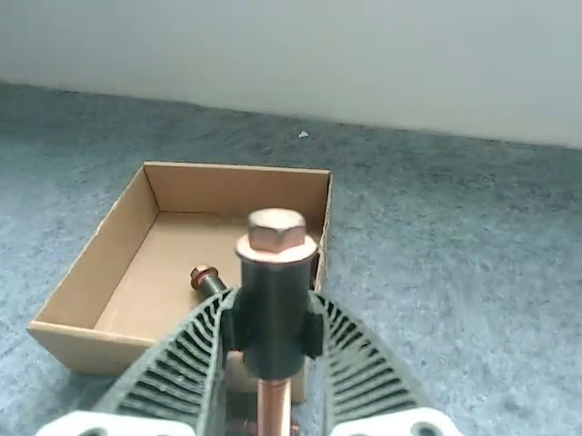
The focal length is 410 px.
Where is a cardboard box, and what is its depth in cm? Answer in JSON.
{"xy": [124, 295], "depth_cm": 29.5}
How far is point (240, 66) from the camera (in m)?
0.436
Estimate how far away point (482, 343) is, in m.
0.254
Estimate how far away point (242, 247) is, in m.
0.109
